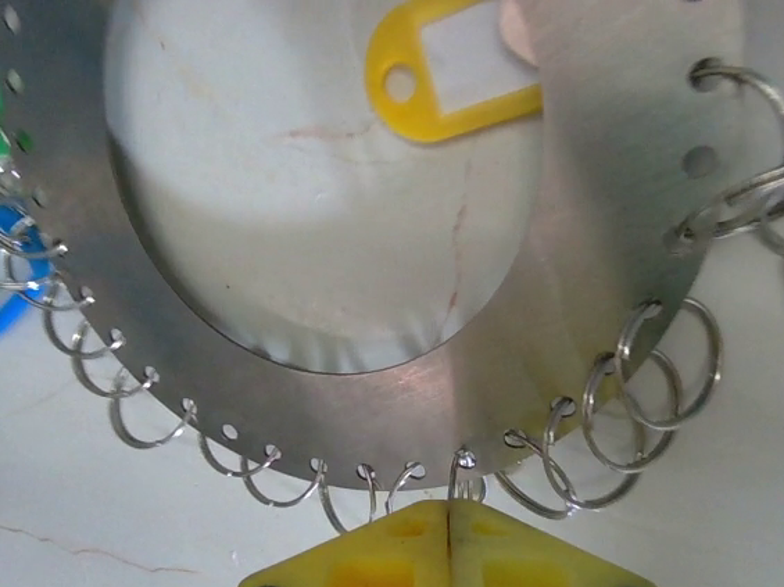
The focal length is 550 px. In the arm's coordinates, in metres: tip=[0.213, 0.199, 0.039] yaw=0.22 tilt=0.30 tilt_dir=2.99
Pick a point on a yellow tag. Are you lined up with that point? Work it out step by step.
Yellow tag: pixel (453, 71)
Spot straight below the gripper: (475, 464)
Gap right in the image ≈ -0.006 m
Gap up in the image ≈ 0.073 m
Image right, in the arm's axes = (cos(yaw), sin(yaw)) = (cos(0.22), sin(0.22)) = (0.976, 0.218)
Image up, in the arm's axes = (-sin(yaw), cos(yaw)) = (-0.218, 0.976)
Move = gap right · image right + gap up · image up = -0.006 · (0.976, 0.218) + 0.073 · (-0.218, 0.976) = (-0.022, 0.070) m
Goal = tip + move = (0.213, 0.199) + (-0.022, 0.070) = (0.191, 0.269) m
Length of the move = √((-0.022)² + 0.070²) = 0.073 m
Lined up (within 0.02 m)? 0.073 ≥ 0.02, so no
